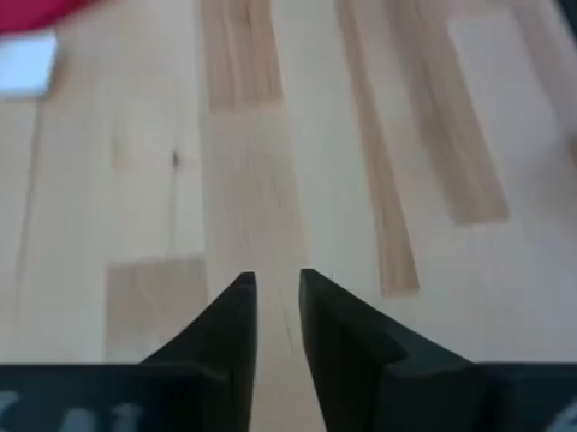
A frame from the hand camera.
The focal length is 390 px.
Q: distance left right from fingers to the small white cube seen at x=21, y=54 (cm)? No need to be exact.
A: 13cm left
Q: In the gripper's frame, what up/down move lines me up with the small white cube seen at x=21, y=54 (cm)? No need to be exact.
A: 7cm up
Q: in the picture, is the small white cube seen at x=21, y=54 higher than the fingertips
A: yes
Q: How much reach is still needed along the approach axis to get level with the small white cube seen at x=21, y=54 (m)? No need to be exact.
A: 0.14m
